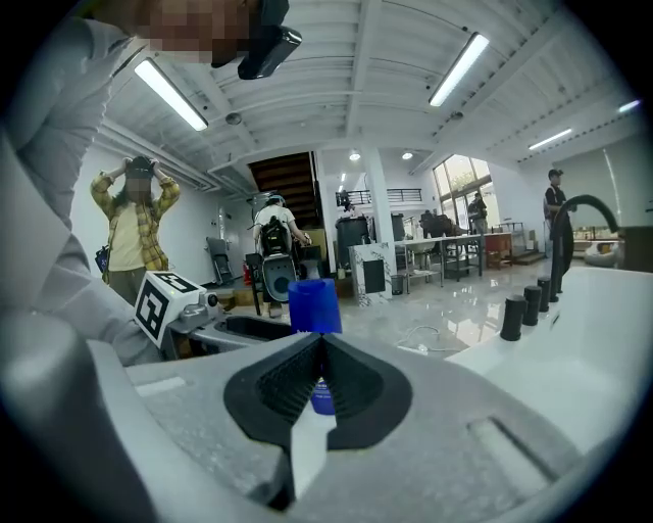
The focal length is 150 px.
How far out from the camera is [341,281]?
236.4cm

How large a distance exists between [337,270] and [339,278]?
228 millimetres

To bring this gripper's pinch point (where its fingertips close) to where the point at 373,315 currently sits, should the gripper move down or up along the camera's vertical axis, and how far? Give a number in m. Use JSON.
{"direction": "down", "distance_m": 0.598}

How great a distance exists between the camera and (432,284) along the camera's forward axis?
228.3 cm

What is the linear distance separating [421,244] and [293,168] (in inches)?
113.48

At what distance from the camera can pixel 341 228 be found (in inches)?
104.87

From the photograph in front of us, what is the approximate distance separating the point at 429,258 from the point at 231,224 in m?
4.966

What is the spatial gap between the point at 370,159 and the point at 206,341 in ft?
9.453

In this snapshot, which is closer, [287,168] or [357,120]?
[357,120]

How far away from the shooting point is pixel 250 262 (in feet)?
4.780

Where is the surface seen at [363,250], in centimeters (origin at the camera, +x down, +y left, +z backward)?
(-9.1, -49.1, -189.7)

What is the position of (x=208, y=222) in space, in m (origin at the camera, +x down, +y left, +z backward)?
(-0.863, 2.793, -3.151)

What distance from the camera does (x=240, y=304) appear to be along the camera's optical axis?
2.451m

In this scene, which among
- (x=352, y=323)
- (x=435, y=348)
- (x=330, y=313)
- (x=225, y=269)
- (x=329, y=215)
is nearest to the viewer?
(x=330, y=313)

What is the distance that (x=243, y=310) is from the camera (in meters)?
2.279

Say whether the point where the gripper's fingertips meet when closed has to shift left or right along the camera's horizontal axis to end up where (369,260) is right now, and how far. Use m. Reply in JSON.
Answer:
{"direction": "right", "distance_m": 0.579}

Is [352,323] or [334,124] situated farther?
[334,124]

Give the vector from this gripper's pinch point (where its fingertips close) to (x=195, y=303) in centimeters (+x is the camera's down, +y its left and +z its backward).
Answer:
(0.7, 16.1, -5.5)

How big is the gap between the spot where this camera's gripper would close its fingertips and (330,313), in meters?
0.049

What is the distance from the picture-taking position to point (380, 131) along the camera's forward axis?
2262mm

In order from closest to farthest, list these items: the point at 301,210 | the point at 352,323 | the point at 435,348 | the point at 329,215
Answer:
the point at 435,348 → the point at 352,323 → the point at 329,215 → the point at 301,210

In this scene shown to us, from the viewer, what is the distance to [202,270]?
2.821 metres

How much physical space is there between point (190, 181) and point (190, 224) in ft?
2.945

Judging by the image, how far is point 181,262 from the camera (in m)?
2.256

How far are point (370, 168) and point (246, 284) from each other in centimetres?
312.0

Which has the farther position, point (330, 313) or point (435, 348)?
point (435, 348)

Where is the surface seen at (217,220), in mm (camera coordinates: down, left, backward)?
(-990, 2792, -3501)
